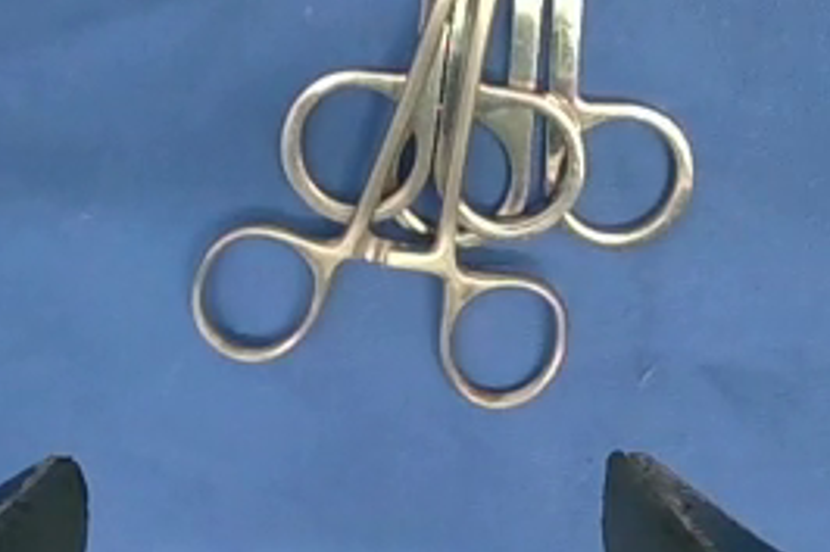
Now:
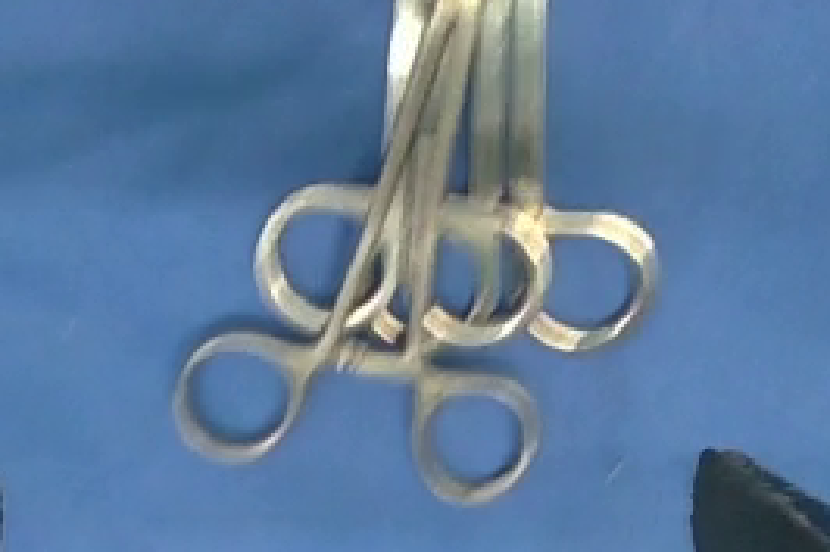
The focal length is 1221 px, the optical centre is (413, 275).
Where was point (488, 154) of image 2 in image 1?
[524, 41]
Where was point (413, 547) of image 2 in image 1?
[433, 460]
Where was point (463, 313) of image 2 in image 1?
[493, 211]
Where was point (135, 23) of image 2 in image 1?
out of view
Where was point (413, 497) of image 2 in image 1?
[435, 406]
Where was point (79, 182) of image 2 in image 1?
[97, 59]
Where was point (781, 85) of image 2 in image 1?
out of view
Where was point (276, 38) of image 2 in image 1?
out of view
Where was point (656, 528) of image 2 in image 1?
[685, 441]
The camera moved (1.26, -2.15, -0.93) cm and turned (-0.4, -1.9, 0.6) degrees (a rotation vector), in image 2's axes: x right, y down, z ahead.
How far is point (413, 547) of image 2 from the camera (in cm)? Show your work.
In image 1: (433, 460)
Lens distortion: small
Corrected for the turn = (433, 460) rotated by (0.4, 1.9, -0.6) degrees = (475, 451)
Shift in y = 451 − 547 = -96 px
Pixels from centre = 451 − 275 = 176 px
Depth = (focal length × move down − pixels from centre × move ahead) ÷ shift = (1221 × (-2.15) − 176 × (-0.93)) ÷ (-96) = (-2625.15 − (-163.68)) ÷ (-96) = -2461.47 ÷ (-96) = 25.6 cm
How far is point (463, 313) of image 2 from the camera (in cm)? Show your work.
In image 1: (493, 211)
Lens distortion: small
Corrected for the turn = (493, 211) rotated by (0.4, 1.9, -0.6) degrees = (533, 201)
Shift in y = 201 − 313 = -112 px
Pixels from centre = 201 − 275 = -74 px
Depth = (focal length × move down − pixels from centre × move ahead) ÷ shift = (1221 × (-2.15) − (-74) × (-0.93)) ÷ (-112) = (-2625.15 − 68.82) ÷ (-112) = -2693.97 ÷ (-112) = 24.1 cm
